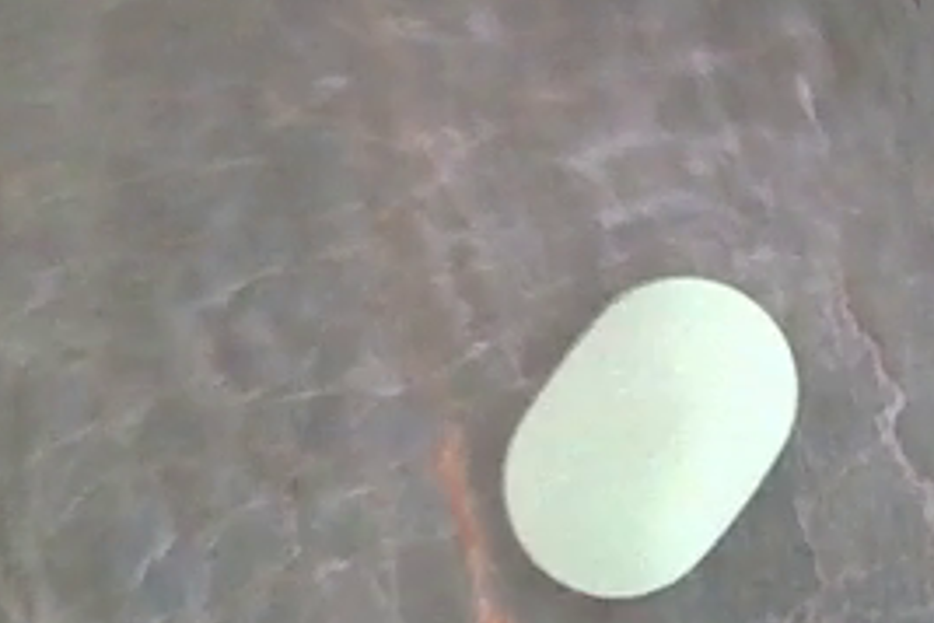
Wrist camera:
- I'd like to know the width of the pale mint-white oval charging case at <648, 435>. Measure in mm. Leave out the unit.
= 41
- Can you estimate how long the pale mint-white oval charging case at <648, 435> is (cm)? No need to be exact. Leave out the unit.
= 6
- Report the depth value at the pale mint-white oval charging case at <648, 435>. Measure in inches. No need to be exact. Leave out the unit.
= 9
